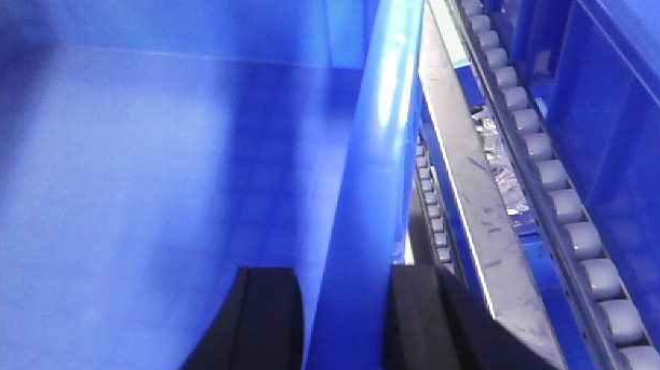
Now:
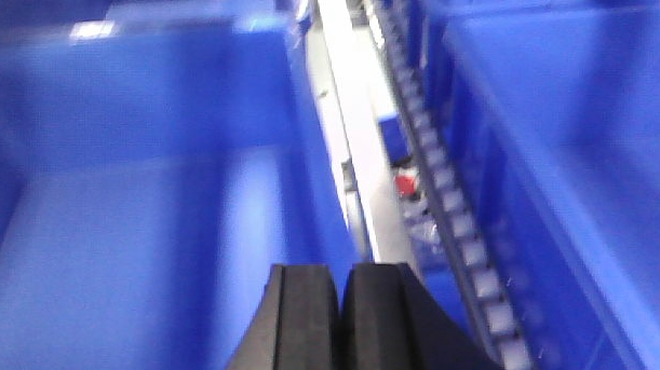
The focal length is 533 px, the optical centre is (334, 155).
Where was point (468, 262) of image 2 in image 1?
[576, 246]
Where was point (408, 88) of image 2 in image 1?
[487, 39]
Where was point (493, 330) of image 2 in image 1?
[615, 331]
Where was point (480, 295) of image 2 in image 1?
[595, 286]
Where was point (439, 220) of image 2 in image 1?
[536, 195]
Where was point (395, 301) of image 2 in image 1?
on the gripper
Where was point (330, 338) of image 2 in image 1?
on the gripper
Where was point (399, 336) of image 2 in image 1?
on the gripper
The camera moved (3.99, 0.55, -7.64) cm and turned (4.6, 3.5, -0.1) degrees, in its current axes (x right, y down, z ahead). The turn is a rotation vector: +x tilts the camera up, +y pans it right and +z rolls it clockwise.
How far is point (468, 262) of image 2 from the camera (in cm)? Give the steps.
Match in image 1: (576, 246)
Lens distortion: small
With the camera's turn undone = (576, 246) rotated by (-4.6, -3.5, 0.1) degrees = (541, 288)
Shift in x = 541 - 468 = 73 px
Pixels from centre = 541 - 334 = 207 px
Depth = (focal length · move right - pixels from centre · move ahead) / shift = (533 · 3.99 - 207 · (-7.64)) / 73 = (2126.67 - (-1581.48)) / 73 = 3708.15 / 73 = 50.8 cm
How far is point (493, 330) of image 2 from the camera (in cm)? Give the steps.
Match in image 1: (615, 331)
Lens distortion: small
With the camera's turn undone = (615, 331) rotated by (-4.6, -3.5, 0.1) degrees = (582, 374)
Shift in x = 582 - 493 = 89 px
Pixels from centre = 582 - 334 = 248 px
Depth = (focal length · move right - pixels from centre · move ahead) / shift = (533 · 3.99 - 248 · (-7.64)) / 89 = (2126.67 - (-1894.72)) / 89 = 4021.39 / 89 = 45.2 cm
